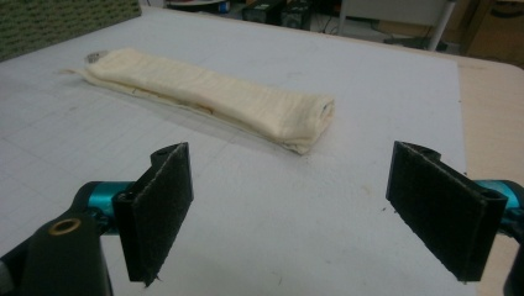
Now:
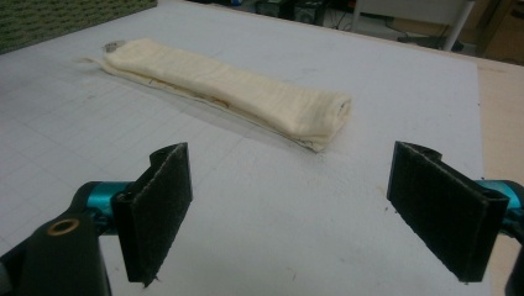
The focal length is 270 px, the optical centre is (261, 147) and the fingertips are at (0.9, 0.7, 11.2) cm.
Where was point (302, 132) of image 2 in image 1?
[286, 135]
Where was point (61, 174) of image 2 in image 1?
[41, 188]
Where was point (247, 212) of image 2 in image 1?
[233, 217]
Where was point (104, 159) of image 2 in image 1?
[86, 171]
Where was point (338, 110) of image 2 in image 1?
[320, 112]
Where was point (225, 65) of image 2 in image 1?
[209, 72]
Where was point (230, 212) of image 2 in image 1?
[216, 218]
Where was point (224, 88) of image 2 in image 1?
[207, 94]
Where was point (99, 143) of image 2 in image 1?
[81, 155]
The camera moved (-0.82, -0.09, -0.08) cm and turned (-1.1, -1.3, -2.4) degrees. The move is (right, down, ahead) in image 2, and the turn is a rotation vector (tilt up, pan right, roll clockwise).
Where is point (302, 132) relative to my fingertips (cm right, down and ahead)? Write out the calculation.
Same point in image 1: (286, 135)
Lens distortion: small
Corrected for the turn = (286, 135) rotated by (1.1, 1.3, 2.4) degrees = (293, 131)
Disparity in x = 293 - 302 = -9 px, too small to triangulate
Estimated depth: about 23.7 cm
Right of the camera = (x - centre x) * depth / focal length = (302 - 261) * 23.7 / 270 = 3.6 cm
Down from the camera = (y - centre y) * depth / focal length = (132 - 147) * 23.7 / 270 = -1.3 cm
Offset = (right, down, depth) - fingertips = (3.6, -1.3, 23.7) - (0.9, 0.7, 11.2) = (2.7, -2.0, 12.5) cm
Is that point where the fingertips would close? no
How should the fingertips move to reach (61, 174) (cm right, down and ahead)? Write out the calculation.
Same point in image 1: (41, 188)
Lens distortion: small
Corrected for the turn = (41, 188) rotated by (1.1, 1.3, 2.4) degrees = (50, 173)
Disparity in x = 50 - 61 = -11 px
Pixels from centre = 50 - 261 = -211 px
Depth = (focal length * move right - pixels from centre * move ahead) / disparity = (270 * (-0.82) - (-211) * (-0.08)) / (-11) = (-221.4 - 16.88) / (-11) = -238.28 / (-11) = 21.7 cm
Right of the camera: about -16.3 cm
Down from the camera: about 2.2 cm
Offset = (right, down, depth) - fingertips = (-16.3, 2.2, 21.7) - (0.9, 0.7, 11.2) = (-17.2, 1.5, 10.5) cm
Is that point where the fingertips would close? no
